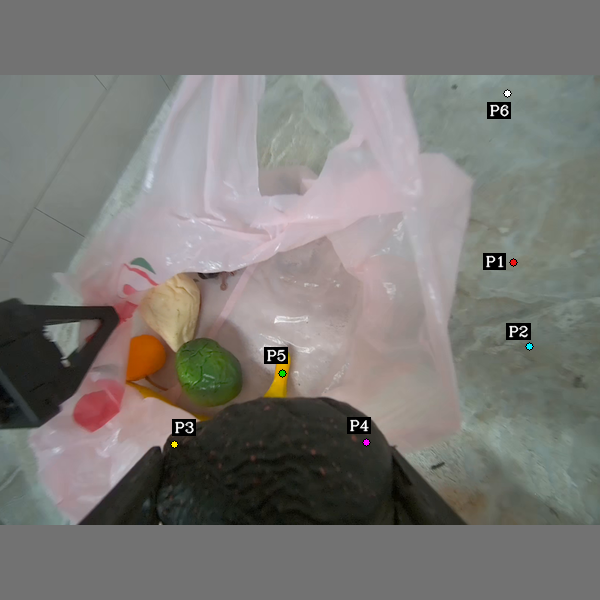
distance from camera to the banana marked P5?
24.1 cm

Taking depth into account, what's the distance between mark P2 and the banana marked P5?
20.9 cm

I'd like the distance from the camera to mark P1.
25.2 cm

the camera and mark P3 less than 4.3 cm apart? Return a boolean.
False

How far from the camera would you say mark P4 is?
7.0 cm

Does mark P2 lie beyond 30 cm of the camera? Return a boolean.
False

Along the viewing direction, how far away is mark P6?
30.3 cm

